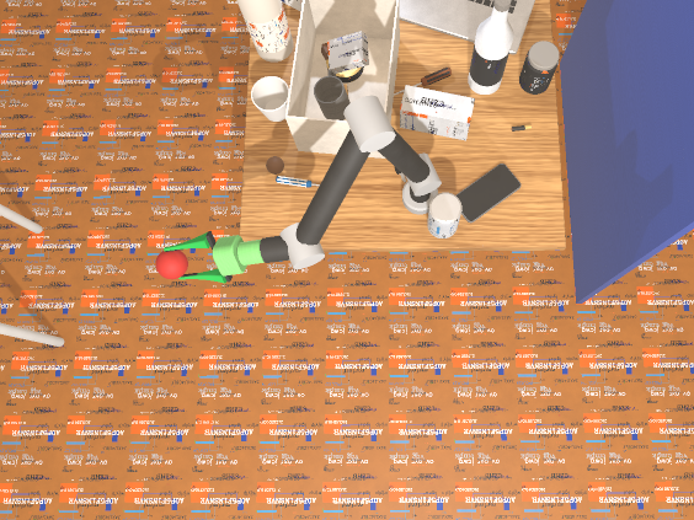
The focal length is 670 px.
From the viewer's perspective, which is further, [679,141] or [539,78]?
[539,78]

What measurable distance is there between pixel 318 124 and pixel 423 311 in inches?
34.27

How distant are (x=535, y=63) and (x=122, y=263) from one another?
1.426 m

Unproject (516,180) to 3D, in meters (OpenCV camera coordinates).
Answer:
(0.372, -0.177, 1.447)

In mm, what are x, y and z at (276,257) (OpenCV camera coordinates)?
(-122, -5, 1169)

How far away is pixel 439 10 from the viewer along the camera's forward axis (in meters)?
1.557

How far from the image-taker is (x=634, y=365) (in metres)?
1.963

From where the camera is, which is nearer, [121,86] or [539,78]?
[539,78]

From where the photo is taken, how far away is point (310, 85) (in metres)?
1.547

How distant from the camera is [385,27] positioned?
1514mm

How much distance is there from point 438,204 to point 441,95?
0.259 meters

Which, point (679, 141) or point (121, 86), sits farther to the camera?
point (121, 86)

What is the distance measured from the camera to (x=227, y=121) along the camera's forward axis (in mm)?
2265

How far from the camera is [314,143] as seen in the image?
1459 millimetres

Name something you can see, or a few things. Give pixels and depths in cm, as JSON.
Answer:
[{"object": "phone", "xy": [487, 192], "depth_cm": 144.6}, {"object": "bottle", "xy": [491, 48], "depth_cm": 132.7}, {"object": "mug", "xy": [330, 92], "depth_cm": 147.6}]

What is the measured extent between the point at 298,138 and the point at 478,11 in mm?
532

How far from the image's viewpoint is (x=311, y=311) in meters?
2.087

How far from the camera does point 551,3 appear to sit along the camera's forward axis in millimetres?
2273
